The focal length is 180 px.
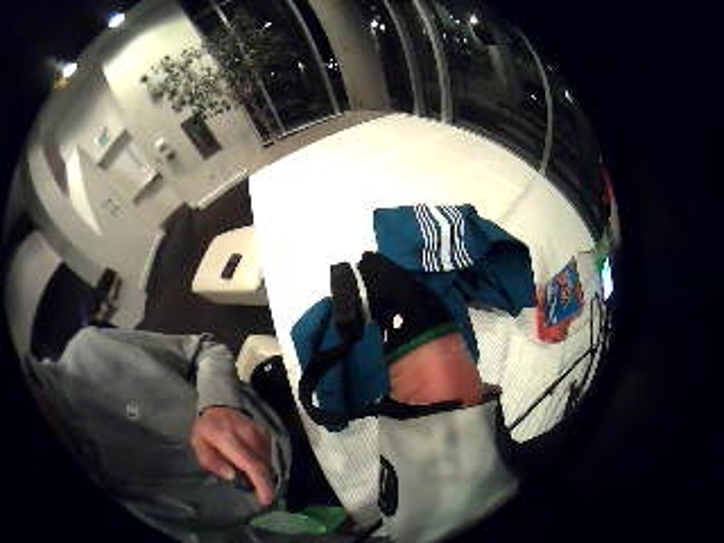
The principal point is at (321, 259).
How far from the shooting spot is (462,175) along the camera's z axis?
326 millimetres

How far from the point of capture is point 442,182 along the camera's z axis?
323 mm

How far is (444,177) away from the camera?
33.0cm

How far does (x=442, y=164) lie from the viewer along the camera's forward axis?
0.36 metres

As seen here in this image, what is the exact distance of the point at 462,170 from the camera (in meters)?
0.33
